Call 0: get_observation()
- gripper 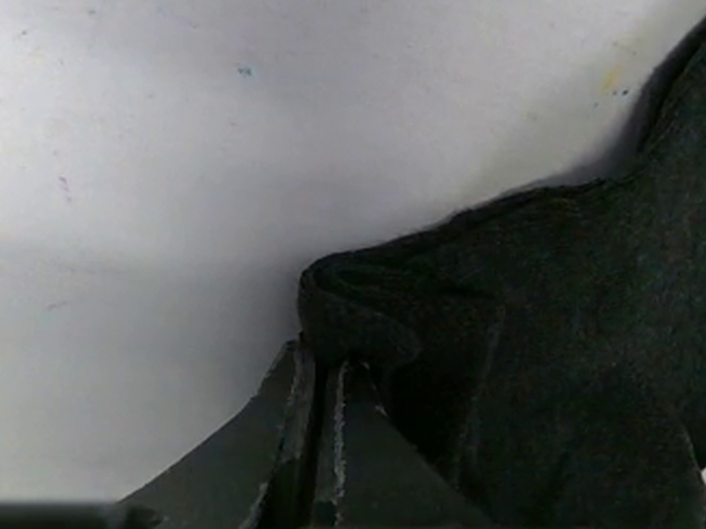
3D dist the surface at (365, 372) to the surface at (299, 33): 5.2 cm
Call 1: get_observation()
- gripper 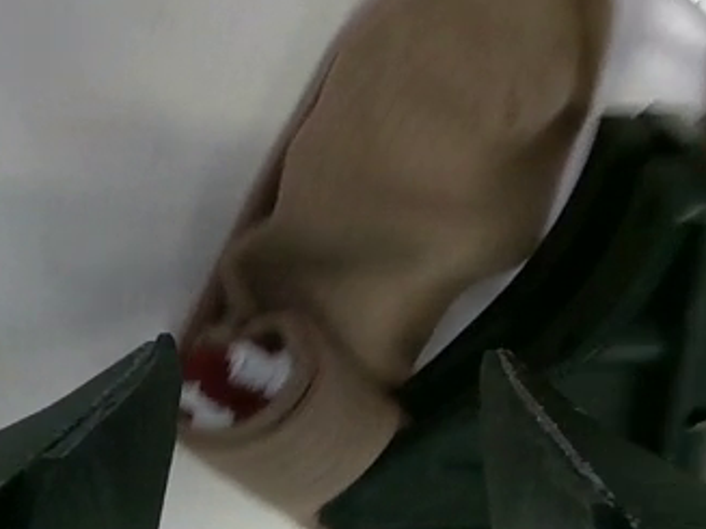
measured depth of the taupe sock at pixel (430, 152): 20.1 cm
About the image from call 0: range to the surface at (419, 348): 15.2 cm
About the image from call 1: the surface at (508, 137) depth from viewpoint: 20.8 cm
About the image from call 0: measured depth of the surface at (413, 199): 14.6 cm
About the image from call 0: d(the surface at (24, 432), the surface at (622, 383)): 11.8 cm
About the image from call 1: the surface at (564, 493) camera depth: 8.7 cm
